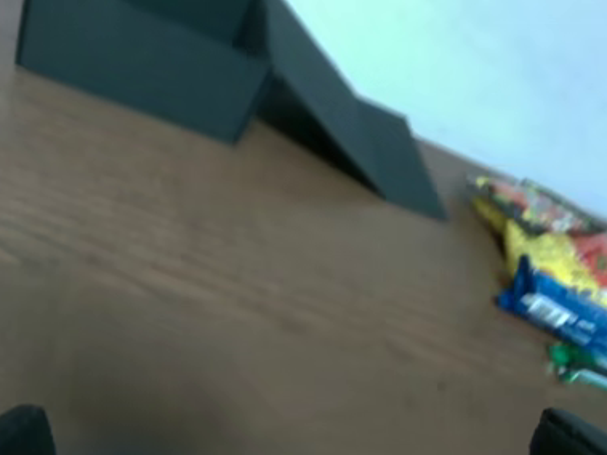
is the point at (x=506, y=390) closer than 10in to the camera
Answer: no
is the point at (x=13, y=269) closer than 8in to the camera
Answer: no
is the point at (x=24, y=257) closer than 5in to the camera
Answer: no
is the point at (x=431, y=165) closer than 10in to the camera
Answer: no
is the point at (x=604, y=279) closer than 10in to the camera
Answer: no
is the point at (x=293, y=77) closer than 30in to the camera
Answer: yes
